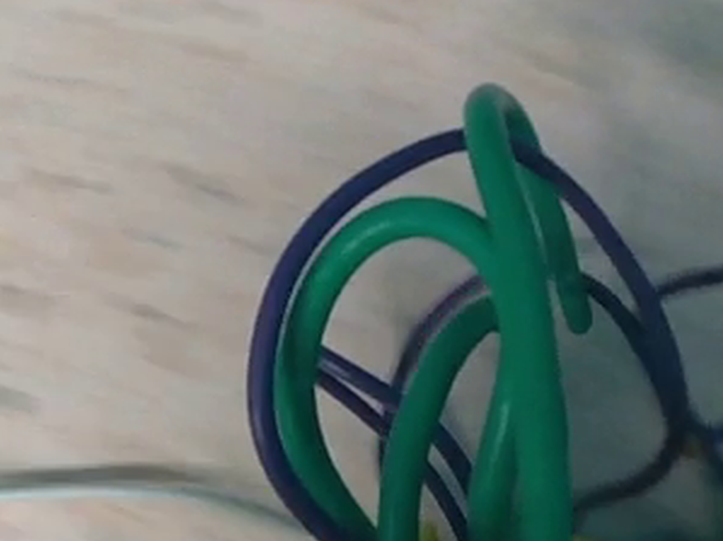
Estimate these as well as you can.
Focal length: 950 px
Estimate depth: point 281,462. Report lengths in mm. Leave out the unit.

78

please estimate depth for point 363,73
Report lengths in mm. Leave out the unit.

114

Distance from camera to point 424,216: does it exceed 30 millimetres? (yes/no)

Yes

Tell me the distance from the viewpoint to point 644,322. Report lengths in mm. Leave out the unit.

107

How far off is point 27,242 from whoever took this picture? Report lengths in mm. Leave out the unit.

119

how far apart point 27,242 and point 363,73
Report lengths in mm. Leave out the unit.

46

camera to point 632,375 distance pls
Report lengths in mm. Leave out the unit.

107

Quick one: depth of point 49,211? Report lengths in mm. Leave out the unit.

119

